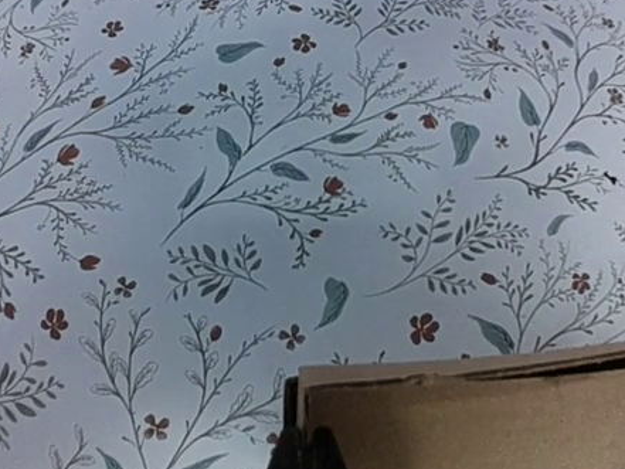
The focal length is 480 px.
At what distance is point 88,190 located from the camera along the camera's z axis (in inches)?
10.39

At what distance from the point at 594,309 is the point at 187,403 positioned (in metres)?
0.233

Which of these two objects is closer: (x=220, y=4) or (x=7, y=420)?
(x=7, y=420)

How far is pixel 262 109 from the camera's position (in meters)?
0.289

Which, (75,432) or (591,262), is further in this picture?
(591,262)

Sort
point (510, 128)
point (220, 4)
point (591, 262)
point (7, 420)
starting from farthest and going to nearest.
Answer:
point (220, 4), point (510, 128), point (591, 262), point (7, 420)

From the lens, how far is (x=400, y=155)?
28.2cm

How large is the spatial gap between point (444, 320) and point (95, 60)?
28.1 centimetres

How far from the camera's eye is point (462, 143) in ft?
0.944

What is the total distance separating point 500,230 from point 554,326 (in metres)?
0.065

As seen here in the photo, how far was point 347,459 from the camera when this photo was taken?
0.336 ft

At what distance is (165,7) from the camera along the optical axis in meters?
0.319

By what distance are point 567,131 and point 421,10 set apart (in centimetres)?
14.0

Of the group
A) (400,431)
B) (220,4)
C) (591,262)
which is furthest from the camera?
(220,4)

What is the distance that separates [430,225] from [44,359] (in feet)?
0.739

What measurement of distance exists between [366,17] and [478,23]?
8.8 cm

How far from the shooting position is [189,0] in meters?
0.322

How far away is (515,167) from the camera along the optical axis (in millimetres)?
284

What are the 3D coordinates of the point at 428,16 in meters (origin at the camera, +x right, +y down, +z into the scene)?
(0.088, -0.162, 0.328)

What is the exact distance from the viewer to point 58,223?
0.837ft

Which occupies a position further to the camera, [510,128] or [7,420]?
[510,128]

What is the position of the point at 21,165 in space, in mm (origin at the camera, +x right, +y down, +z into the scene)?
(-185, -42, 267)

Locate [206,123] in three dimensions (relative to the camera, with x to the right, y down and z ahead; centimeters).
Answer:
(-6.5, -6.7, 28.3)
